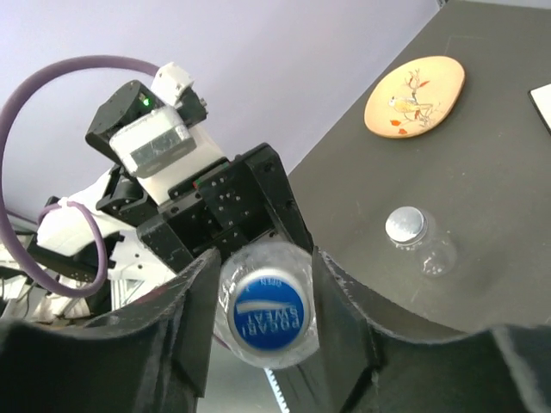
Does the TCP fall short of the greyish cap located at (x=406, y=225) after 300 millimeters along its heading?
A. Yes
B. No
B.
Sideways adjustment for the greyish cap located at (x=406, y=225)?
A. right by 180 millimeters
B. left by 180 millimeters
A.
